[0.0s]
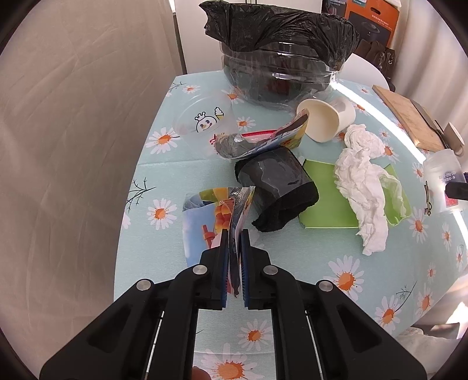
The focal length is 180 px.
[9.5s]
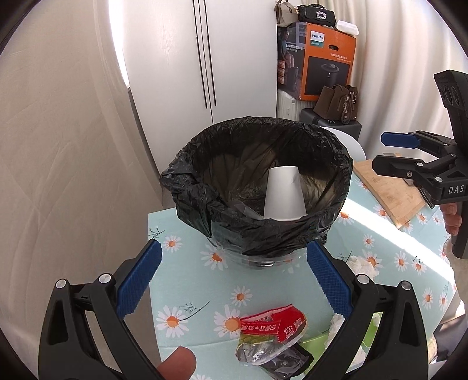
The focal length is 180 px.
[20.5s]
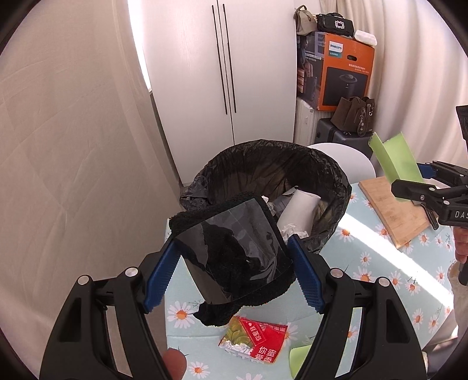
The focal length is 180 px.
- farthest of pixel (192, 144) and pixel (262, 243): pixel (192, 144)
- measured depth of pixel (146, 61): 81.2 centimetres
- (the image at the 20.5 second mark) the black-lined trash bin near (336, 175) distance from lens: 27.1 centimetres
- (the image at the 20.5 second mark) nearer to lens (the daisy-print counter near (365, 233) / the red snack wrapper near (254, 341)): the red snack wrapper
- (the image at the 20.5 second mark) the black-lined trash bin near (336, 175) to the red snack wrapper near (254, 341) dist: 32.8 centimetres
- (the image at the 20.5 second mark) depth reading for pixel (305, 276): 7.9 centimetres
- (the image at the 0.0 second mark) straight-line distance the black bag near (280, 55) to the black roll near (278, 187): 18.5 centimetres
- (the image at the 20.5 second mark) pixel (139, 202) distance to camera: 70.3 centimetres
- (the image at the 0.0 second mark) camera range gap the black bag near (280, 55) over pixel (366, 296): 4.8 centimetres
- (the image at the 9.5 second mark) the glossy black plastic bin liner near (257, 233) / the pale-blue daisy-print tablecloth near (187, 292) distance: 21.0 centimetres
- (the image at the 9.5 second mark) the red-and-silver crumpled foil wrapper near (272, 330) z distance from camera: 19.9 centimetres
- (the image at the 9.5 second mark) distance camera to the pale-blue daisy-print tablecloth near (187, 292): 27.9 centimetres
